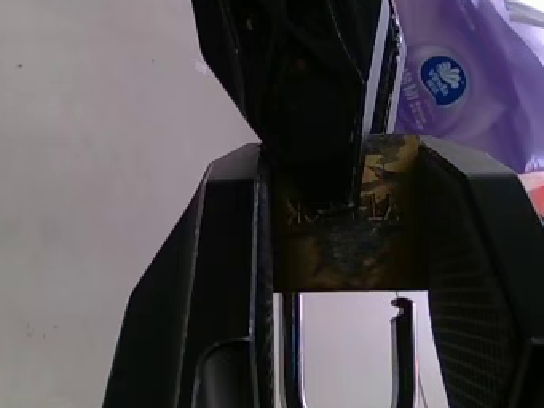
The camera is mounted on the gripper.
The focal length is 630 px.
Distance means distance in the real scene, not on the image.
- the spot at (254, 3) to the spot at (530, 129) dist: 221 millimetres.
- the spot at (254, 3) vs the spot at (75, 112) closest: The spot at (254, 3).
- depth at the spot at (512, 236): 69 millimetres.
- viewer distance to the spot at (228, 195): 78 millimetres.
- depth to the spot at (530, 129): 277 millimetres.
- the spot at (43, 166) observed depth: 188 millimetres.
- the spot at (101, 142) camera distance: 207 millimetres.
